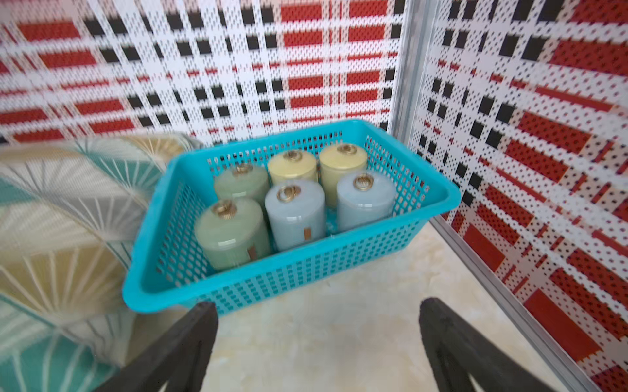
Operator: If this photo were rotated 90 degrees counterclockwise, would the green canister at <230, 227> be above or below the pale grey canister at <367, 192>?
Robot: below
Operator: With 12 o'clock as straight ahead, which is closer to the direction of the basket at <171, 276> for a viewer in front of the camera looking back at it: 3 o'clock or 9 o'clock?
Robot: 3 o'clock
Operator: What sign is the basket at <171, 276>'s horizontal offset from centre if rightward counts as positive, positive or negative?
Robot: negative
Operator: From the wrist camera's view, if the gripper slides right, is it moving away from or toward the green canister at <230, 227>?
Robot: away from
